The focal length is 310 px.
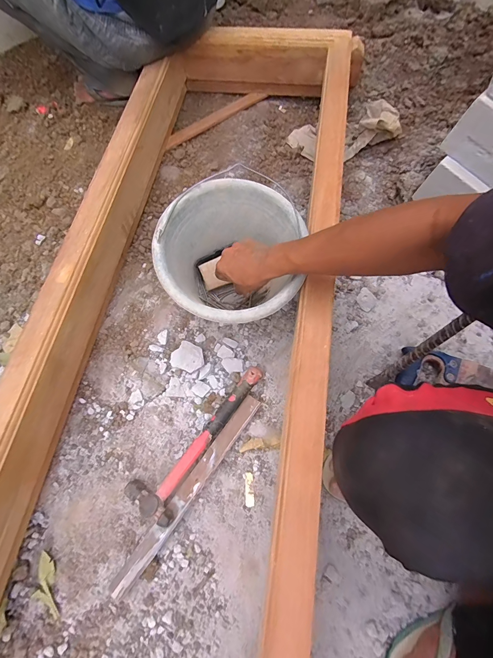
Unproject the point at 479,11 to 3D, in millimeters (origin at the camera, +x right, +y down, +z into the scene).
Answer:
(787, -1068, 1046)

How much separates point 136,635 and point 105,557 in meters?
0.12

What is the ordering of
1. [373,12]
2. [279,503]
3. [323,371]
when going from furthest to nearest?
[373,12], [323,371], [279,503]

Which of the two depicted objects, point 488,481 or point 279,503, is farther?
point 279,503

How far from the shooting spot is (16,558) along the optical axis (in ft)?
1.74

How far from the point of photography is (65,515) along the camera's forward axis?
20.70 inches

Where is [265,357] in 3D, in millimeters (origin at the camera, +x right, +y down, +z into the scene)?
(39, 59, 635)

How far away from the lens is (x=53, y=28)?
2.269 ft

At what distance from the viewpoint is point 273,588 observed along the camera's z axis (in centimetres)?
36.7

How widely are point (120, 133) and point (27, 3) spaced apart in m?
0.33

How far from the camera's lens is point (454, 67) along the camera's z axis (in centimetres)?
95.8

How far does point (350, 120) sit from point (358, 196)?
291 millimetres

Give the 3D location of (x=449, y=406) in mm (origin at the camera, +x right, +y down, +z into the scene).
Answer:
(149, 57, 228)

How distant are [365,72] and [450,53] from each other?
0.33 m

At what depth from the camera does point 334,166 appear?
0.60m

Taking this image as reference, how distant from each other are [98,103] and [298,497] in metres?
1.09

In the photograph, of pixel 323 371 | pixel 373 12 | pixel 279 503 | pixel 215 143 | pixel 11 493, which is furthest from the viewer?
pixel 373 12

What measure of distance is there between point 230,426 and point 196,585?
0.838ft

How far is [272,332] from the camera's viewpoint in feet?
2.12

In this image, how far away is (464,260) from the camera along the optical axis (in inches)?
10.76

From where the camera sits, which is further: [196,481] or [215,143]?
[215,143]

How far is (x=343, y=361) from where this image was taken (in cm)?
63.2

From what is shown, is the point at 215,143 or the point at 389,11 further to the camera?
the point at 389,11
